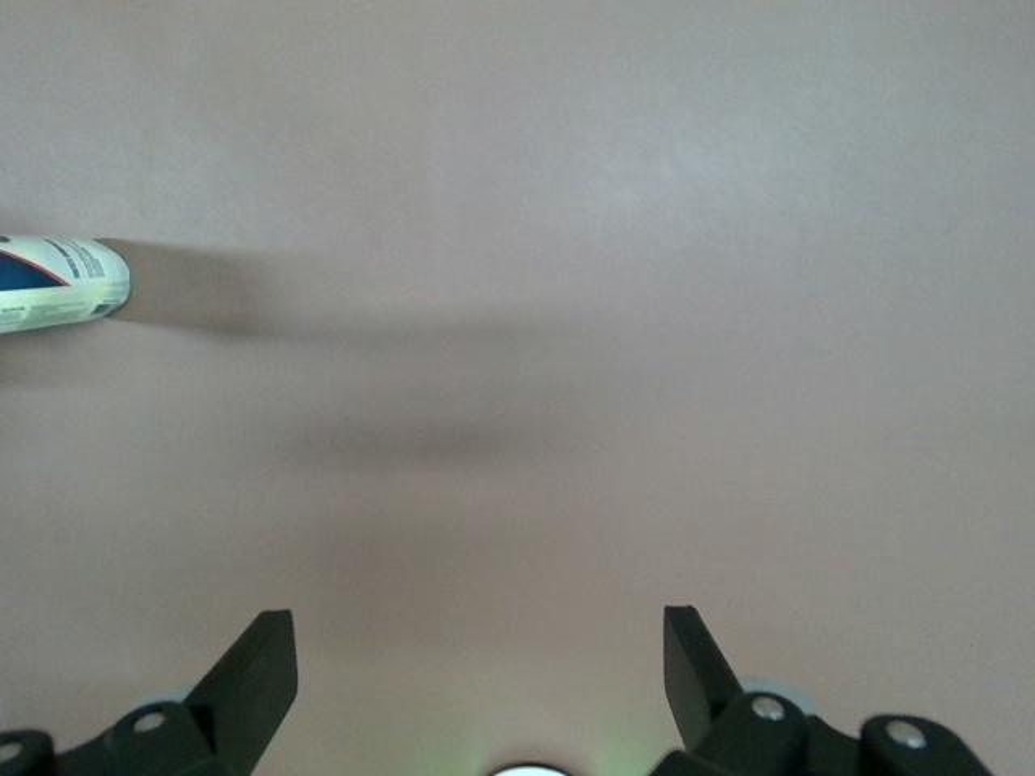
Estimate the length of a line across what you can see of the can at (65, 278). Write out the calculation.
Actual span ≈ 6.9 cm
Opposite edges: (65, 240), (65, 322)
Span in the image = 322 − 240 = 82 px
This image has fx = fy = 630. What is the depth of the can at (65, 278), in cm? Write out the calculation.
Depth = focal length × actual span / span in the image = 630 × 6.9 / 82 = 53.0 cm
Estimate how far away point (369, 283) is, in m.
0.56
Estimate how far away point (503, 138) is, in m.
0.52
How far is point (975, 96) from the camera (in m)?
0.49
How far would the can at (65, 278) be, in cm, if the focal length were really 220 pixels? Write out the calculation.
Depth = focal length × actual span / span in the image = 220 × 6.9 / 82 = 18.5 cm
